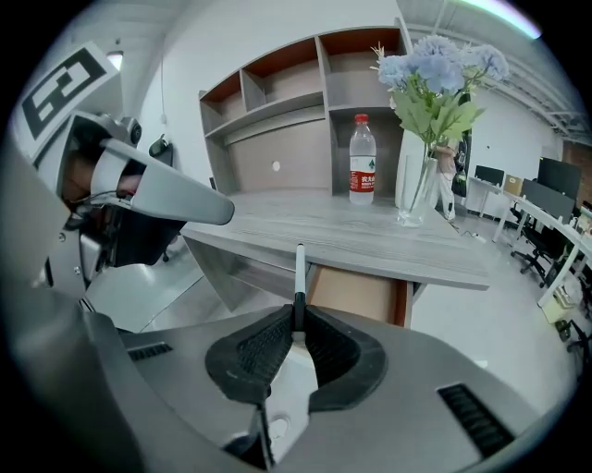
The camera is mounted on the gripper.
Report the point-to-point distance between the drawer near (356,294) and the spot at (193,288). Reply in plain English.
The actual distance between the drawer near (356,294) and the spot at (193,288) is close to 93.1 centimetres.

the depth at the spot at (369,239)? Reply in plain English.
The distance from the camera to the spot at (369,239) comes out to 20.9 centimetres.

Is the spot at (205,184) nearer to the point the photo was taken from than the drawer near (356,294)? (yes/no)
no

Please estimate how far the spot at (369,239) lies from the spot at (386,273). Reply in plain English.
From the spot at (369,239) to the spot at (386,273) it is 7.2 centimetres.

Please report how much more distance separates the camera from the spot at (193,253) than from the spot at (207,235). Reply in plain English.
From the camera, the spot at (193,253) is more distant than the spot at (207,235) by 29.6 centimetres.

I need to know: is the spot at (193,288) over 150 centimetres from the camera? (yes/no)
no

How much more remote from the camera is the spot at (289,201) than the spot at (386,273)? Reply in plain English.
The front-to-back separation from the spot at (386,273) back to the spot at (289,201) is 28.4 centimetres.

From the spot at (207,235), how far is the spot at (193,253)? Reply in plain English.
The spot at (207,235) and the spot at (193,253) sit about 43.1 centimetres from each other.

